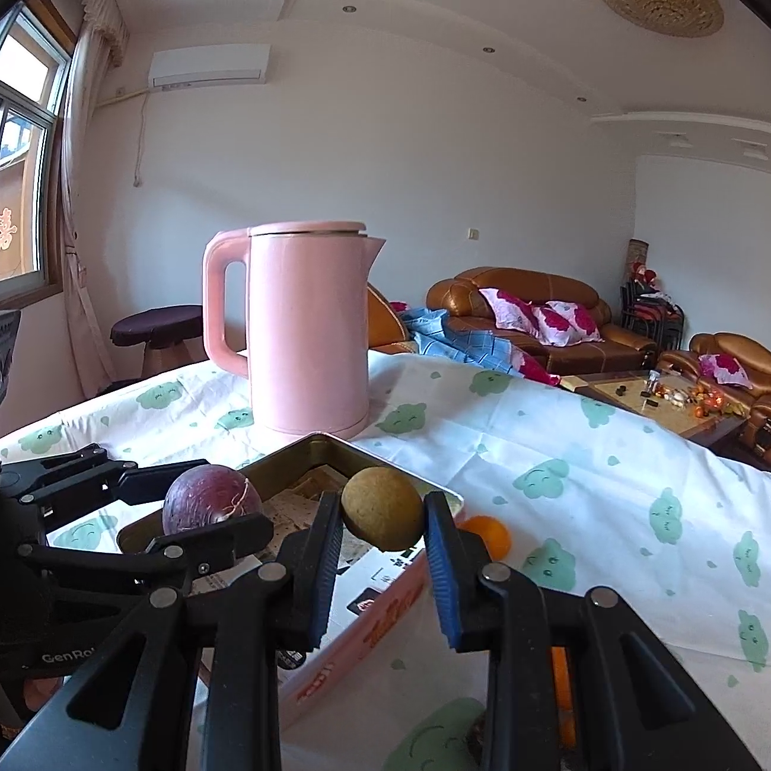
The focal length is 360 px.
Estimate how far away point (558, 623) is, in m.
0.062
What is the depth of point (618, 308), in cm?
357.2
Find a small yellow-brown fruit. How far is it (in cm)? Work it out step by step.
Pixel: (380, 499)
Endpoints: (344, 514), (421, 504)
Size in the image = sqrt((421 - 344)^2 + (514 - 504)^2) = 78 px
Physical size: about 2.4 cm
Distance = focal length * physical size / size in the image = 360 * 2.4 / 78 = 11.1 cm
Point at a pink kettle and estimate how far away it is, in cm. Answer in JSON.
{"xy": [304, 362], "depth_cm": 35.4}
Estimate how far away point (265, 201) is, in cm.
201.8
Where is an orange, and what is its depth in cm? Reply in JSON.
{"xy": [495, 537], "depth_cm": 23.7}
